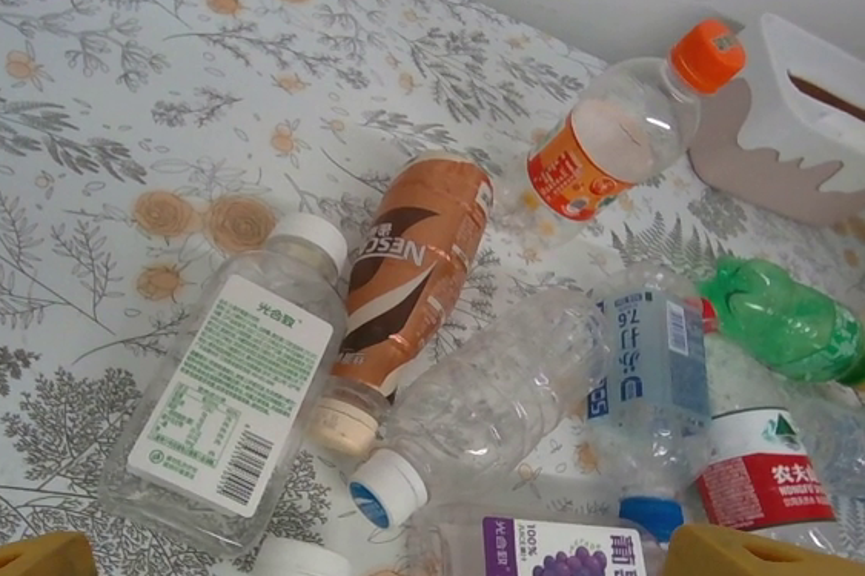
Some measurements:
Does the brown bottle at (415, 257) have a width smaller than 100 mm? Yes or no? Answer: yes
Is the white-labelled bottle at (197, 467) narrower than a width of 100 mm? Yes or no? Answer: yes
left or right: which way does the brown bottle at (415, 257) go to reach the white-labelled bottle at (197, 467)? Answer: left
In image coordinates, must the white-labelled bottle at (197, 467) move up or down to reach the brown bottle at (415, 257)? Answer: up
